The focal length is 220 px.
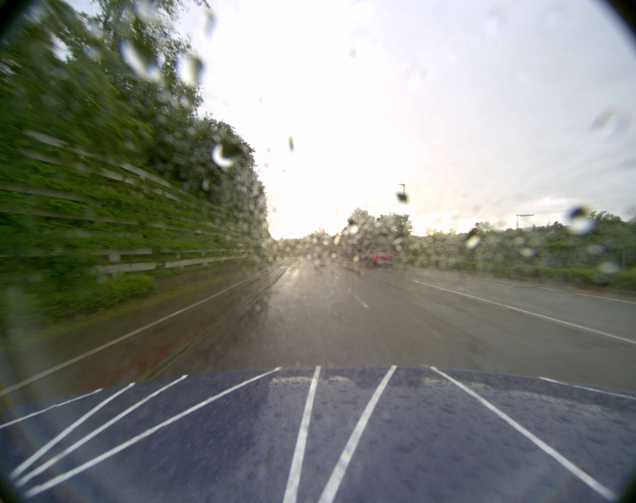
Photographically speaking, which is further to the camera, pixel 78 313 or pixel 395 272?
pixel 395 272

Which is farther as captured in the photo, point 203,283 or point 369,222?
point 369,222

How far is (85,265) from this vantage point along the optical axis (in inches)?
215

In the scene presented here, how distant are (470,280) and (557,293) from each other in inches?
123

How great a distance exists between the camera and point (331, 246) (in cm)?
5496

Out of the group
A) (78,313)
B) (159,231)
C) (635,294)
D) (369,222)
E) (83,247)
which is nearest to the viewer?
(78,313)

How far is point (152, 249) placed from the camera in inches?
322

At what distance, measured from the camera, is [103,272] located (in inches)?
265

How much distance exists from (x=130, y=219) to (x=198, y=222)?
17.1 feet

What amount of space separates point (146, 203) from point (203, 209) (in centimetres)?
533

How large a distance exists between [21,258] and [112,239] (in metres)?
3.15

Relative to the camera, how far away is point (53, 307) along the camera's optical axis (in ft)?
15.4

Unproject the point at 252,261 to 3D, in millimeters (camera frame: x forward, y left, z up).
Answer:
(22223, 6629, -760)

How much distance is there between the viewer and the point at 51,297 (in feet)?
15.7

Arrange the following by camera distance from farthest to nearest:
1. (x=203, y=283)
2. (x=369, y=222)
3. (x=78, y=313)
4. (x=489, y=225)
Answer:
(x=489, y=225) → (x=369, y=222) → (x=203, y=283) → (x=78, y=313)

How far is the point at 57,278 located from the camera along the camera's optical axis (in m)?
4.86

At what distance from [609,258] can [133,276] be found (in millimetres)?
63440

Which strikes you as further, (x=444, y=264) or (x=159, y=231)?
(x=444, y=264)

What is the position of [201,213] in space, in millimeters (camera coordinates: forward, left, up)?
(13906, 7310, 2535)

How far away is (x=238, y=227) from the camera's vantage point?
23.4 metres

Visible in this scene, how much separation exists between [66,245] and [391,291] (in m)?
9.33

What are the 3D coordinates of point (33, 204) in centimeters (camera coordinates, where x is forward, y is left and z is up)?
(583, 746, 128)

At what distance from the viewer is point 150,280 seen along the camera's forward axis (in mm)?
8078
